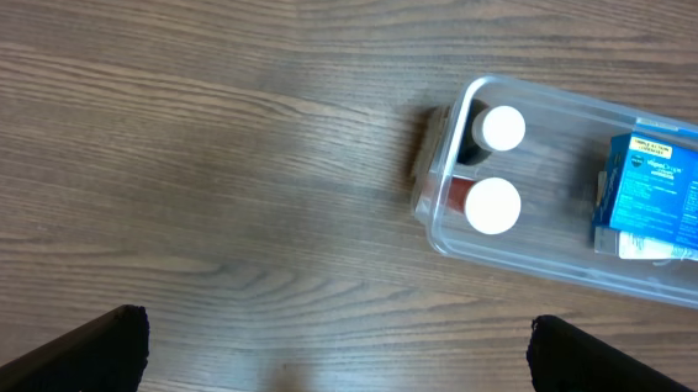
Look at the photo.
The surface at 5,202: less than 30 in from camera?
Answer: Yes
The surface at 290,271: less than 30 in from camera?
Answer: Yes
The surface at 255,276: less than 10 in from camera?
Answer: No
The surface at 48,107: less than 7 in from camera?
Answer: No
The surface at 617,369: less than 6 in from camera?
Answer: Yes
